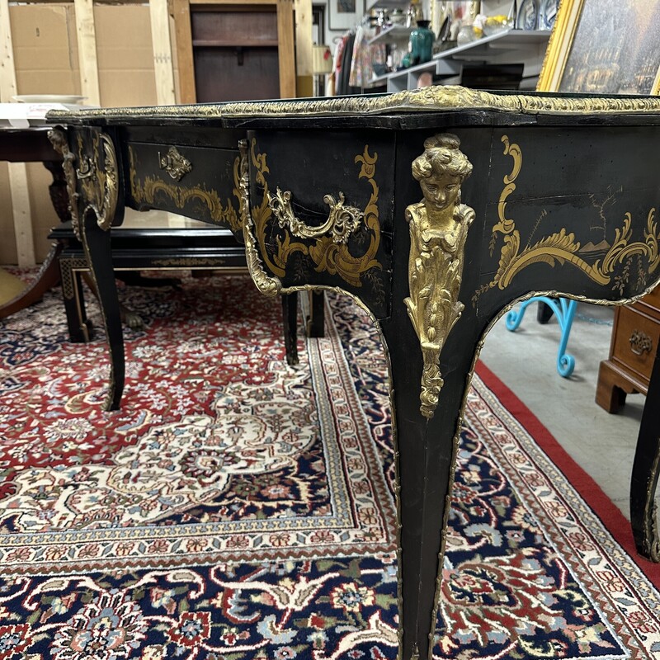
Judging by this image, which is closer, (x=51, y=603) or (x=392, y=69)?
(x=51, y=603)

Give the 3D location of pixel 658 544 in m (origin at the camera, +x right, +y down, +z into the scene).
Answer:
(0.67, 0.44, 1.24)

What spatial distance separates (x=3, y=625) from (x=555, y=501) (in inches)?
46.9

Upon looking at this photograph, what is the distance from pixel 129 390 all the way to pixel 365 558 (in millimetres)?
1162

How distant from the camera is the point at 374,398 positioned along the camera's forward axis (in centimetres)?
200

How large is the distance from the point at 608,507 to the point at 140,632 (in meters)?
1.05

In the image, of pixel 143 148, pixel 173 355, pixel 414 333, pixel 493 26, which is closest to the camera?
pixel 414 333

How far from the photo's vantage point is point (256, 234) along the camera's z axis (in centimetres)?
99

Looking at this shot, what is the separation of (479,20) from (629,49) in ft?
5.75

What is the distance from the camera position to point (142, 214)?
2.95 meters

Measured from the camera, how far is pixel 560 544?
4.25 feet

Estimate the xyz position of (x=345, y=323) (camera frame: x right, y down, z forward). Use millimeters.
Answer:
(70, -29, 2777)

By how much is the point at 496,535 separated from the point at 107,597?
812mm

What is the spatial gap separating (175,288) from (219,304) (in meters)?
0.38

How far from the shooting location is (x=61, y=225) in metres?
2.62

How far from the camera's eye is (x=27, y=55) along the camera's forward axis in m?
3.82

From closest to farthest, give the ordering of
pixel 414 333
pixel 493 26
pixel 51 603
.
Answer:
pixel 414 333, pixel 51 603, pixel 493 26

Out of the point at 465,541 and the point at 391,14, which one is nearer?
the point at 465,541

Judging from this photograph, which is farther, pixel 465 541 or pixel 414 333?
pixel 465 541

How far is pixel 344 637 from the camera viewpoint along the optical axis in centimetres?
106

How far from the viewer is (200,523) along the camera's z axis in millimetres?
1374

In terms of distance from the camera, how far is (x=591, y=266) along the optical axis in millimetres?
878

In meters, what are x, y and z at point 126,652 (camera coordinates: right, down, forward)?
(-0.35, 0.55, 1.03)
